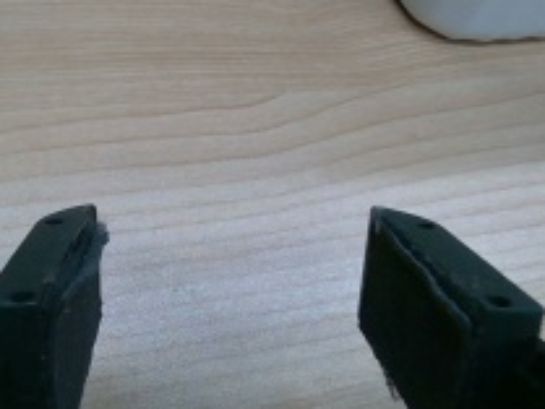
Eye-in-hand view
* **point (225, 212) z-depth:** 14.8 cm
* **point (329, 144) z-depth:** 16.8 cm
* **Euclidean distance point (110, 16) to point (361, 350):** 12.8 cm
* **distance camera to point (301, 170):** 16.1 cm
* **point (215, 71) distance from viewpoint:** 17.6 cm
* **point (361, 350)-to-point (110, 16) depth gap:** 4.5 cm
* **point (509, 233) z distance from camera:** 16.4 cm
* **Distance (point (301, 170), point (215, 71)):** 4.3 cm
